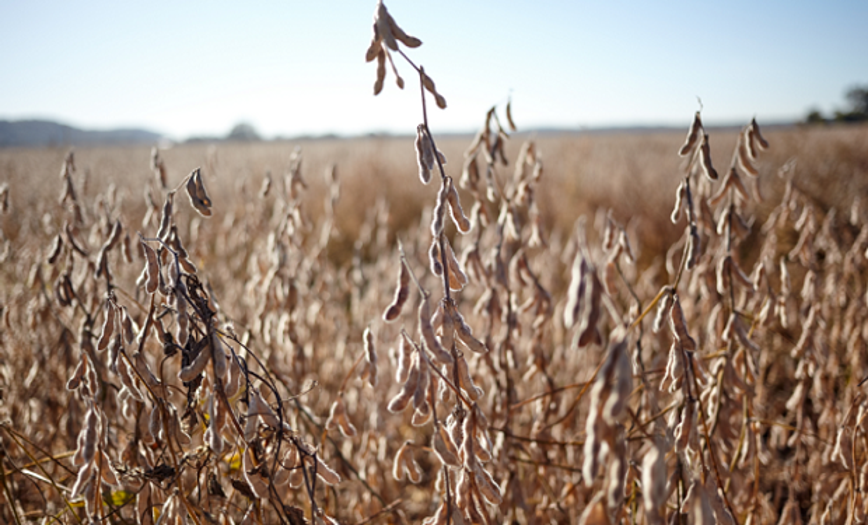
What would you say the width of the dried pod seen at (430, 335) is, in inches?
0.4 in, roughly.

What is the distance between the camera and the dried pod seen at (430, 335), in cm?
Around 44.0 cm.

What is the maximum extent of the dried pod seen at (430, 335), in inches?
Maybe 1.9 in.

